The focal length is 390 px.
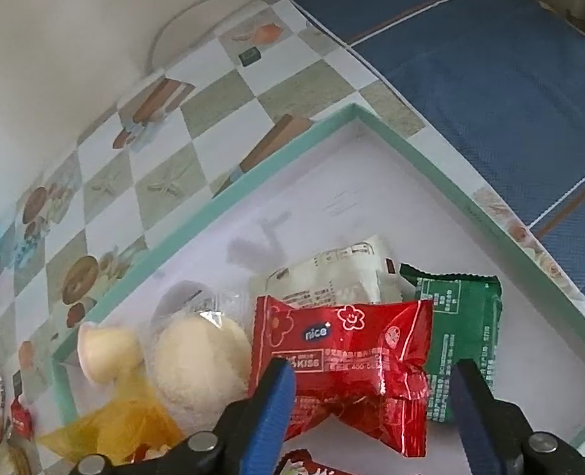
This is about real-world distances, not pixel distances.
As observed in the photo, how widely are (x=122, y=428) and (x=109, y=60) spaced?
1.289ft

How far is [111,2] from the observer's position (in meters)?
0.335

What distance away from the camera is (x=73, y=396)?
0.244m

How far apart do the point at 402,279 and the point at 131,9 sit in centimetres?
39.3

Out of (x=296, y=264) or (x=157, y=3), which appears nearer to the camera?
(x=296, y=264)

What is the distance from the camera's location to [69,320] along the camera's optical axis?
0.298m

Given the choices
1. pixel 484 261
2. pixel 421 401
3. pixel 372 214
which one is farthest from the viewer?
pixel 372 214

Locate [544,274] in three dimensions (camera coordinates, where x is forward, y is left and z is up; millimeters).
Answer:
(155, -116, -16)

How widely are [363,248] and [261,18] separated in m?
0.300

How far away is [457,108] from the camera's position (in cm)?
24.7

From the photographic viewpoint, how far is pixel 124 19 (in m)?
0.356

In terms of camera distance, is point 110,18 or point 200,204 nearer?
point 200,204

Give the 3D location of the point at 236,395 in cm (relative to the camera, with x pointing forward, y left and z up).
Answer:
(18.1, 3.0, -7.6)

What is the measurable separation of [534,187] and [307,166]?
0.481ft

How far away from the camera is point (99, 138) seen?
1.285 feet

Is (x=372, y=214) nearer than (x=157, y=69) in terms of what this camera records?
Yes

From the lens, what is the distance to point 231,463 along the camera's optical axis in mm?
72

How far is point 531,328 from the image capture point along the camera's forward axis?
0.169 m

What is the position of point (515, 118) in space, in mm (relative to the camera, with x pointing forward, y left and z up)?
(228, -148, 85)

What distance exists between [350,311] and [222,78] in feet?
0.931

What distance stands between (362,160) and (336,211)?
40mm

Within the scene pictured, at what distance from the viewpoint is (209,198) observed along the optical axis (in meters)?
0.287

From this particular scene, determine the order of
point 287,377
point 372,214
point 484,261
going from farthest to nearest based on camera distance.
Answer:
1. point 372,214
2. point 484,261
3. point 287,377
